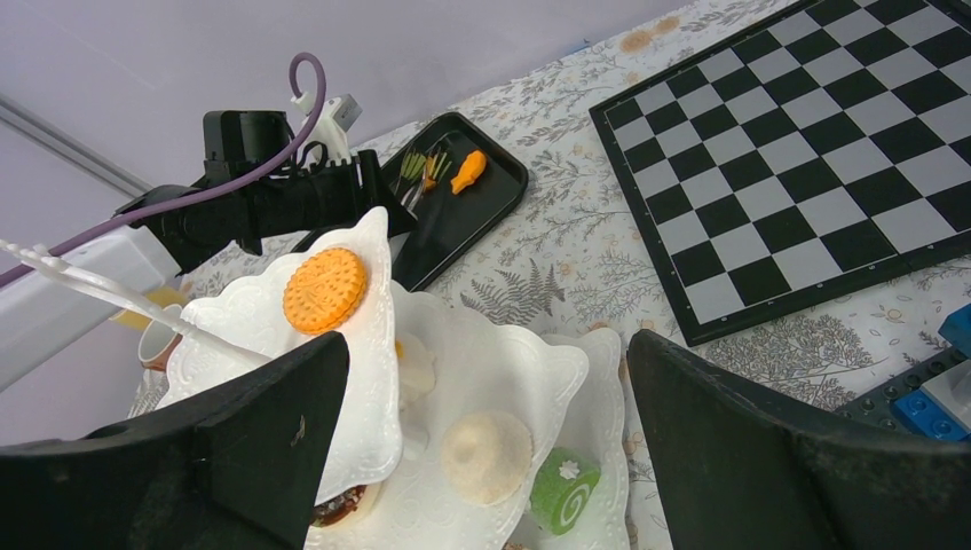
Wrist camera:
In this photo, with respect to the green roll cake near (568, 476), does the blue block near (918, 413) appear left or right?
right
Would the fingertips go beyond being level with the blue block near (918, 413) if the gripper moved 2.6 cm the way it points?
no
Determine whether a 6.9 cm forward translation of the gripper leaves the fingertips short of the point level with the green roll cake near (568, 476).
no
